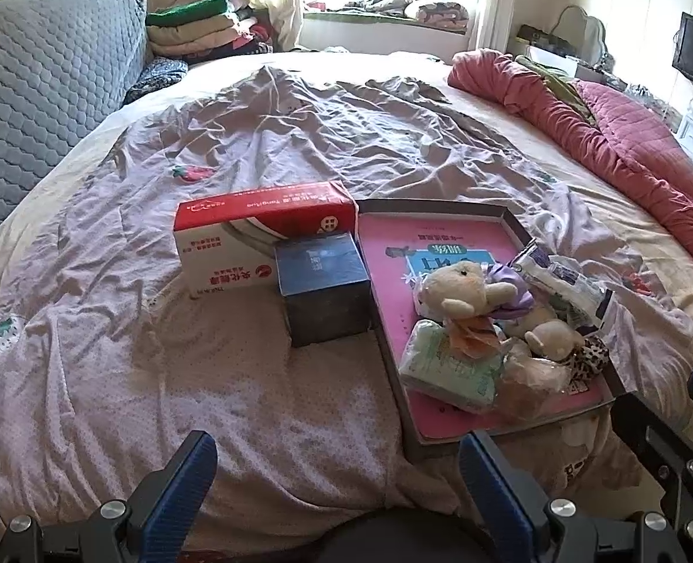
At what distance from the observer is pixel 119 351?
0.287m

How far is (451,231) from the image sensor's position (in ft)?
1.481

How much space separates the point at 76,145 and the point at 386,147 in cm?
81.6

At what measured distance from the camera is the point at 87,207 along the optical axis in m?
0.465

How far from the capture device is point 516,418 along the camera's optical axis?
0.826 ft

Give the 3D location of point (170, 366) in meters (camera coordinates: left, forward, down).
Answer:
(0.156, 0.285, 0.071)

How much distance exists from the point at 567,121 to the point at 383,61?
94.9cm

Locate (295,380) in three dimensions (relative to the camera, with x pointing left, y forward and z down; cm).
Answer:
(4.3, 28.8, 8.1)

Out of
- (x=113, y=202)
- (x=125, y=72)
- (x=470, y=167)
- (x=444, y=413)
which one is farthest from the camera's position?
(x=125, y=72)

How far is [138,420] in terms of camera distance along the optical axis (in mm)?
239

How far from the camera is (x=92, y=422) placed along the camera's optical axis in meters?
0.230

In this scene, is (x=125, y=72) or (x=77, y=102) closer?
(x=77, y=102)

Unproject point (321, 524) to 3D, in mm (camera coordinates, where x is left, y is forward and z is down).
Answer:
(18, 217, 175)

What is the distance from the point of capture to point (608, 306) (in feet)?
0.933

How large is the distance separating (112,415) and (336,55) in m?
1.761

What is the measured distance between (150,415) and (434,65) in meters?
1.895

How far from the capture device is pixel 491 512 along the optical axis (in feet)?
0.251

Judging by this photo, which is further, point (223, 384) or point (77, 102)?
point (77, 102)

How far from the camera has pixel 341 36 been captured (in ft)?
8.150

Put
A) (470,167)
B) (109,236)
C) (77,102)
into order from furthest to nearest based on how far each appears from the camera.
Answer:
1. (77,102)
2. (470,167)
3. (109,236)

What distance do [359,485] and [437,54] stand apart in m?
3.358

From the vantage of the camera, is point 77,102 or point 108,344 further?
point 77,102

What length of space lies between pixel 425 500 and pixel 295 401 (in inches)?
5.13
